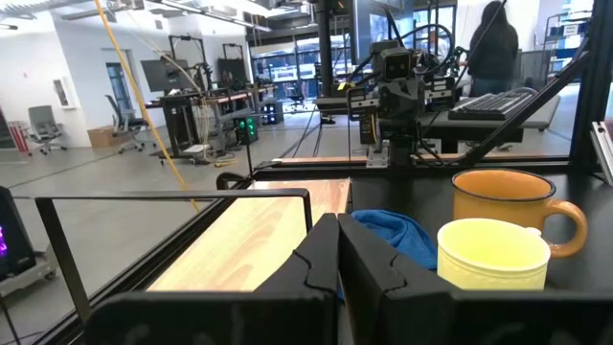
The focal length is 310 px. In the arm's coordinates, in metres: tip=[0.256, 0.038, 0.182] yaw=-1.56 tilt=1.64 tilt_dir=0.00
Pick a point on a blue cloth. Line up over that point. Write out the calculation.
Blue cloth: pixel (393, 225)
Where the gripper would land: below the image
Offset right in the image: about 0.098 m
Offset up in the image: about 0.318 m
Image right, in the arm's axes = (cos(yaw), sin(yaw)) = (cos(-1.56), sin(-1.56)) = (0.011, -1.000)
Image up, in the arm's axes = (-sin(yaw), cos(yaw)) = (1.000, 0.011)
Move = offset right * image right + offset up * image up = 0.098 * (0.011, -1.000) + 0.318 * (1.000, 0.011) = (0.319, -0.095) m
New position = tip + move = (0.256, 0.038) + (0.319, -0.095) = (0.575, -0.057) m
Distance to move = sqrt(0.319^2 + (-0.095)^2) = 0.333 m
Lined up to begin with (within 0.02 m)? 0.333 >= 0.02, so no
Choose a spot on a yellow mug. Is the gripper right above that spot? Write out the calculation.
Yellow mug: pixel (494, 252)
Where the gripper would land: below the image
Offset right in the image: about 0.159 m
Offset up in the image: about 0.167 m
Image right, in the arm's axes = (cos(yaw), sin(yaw)) = (cos(-1.56), sin(-1.56)) = (0.011, -1.000)
Image up, in the arm's axes = (-sin(yaw), cos(yaw)) = (1.000, 0.011)
Move = offset right * image right + offset up * image up = 0.159 * (0.011, -1.000) + 0.167 * (1.000, 0.011) = (0.169, -0.157) m
New position = tip + move = (0.256, 0.038) + (0.169, -0.157) = (0.425, -0.119) m
Distance to move = sqrt(0.169^2 + (-0.157)^2) = 0.231 m
Lined up (within 0.02 m)? 0.231 >= 0.02, so no
